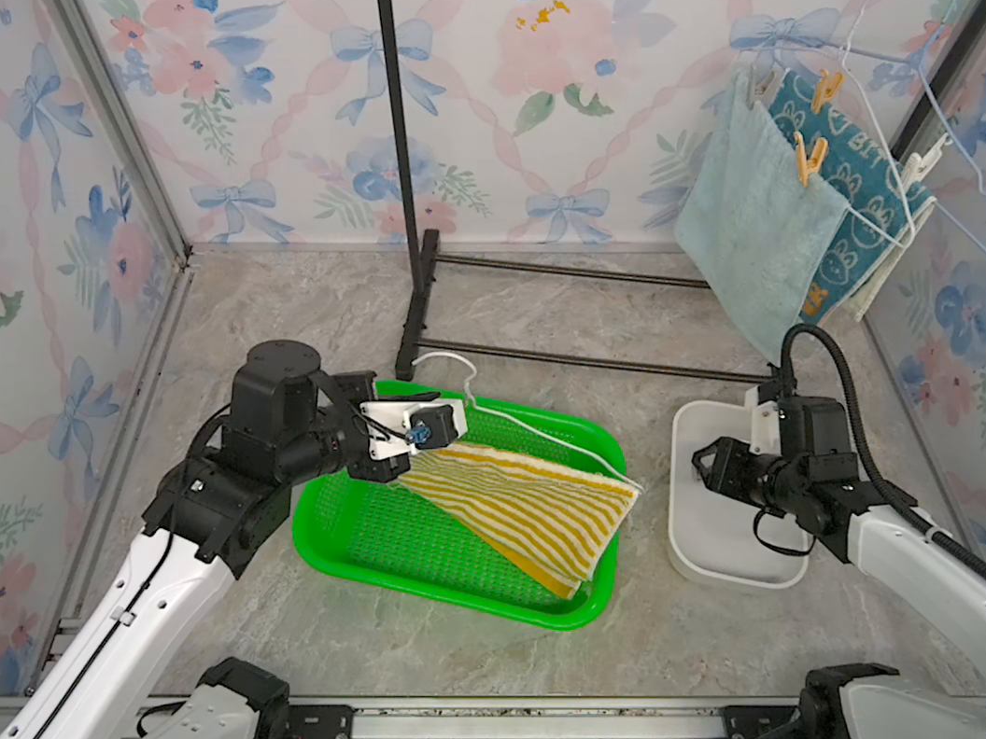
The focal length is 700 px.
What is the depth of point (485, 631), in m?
0.838
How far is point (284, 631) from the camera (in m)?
0.836
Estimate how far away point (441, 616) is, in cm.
84.3
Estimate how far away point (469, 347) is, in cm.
109.4
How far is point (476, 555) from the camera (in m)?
0.891
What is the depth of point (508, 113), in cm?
107.1
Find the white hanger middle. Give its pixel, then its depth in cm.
(881, 131), 70.2 cm
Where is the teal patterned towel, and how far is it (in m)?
(828, 132), 0.853 m
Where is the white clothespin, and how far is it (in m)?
(917, 164), 0.750 m
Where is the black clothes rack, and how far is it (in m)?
(415, 269), 1.104 m
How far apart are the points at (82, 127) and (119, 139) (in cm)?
7.0
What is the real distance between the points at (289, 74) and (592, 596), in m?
0.818
